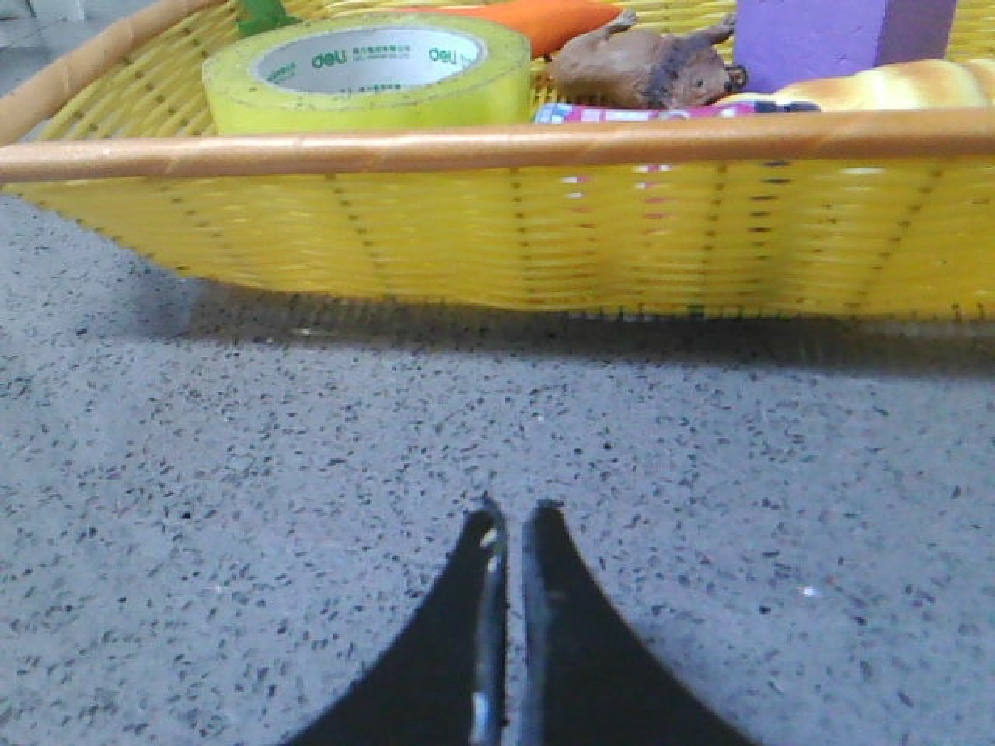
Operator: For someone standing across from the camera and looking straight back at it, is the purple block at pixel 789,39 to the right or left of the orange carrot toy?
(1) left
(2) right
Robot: 1
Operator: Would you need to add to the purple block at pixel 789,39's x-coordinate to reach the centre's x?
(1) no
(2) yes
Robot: 1
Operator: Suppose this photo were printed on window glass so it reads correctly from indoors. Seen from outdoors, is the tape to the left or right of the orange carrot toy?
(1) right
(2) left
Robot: 1
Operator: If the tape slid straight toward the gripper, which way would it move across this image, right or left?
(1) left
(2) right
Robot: 2
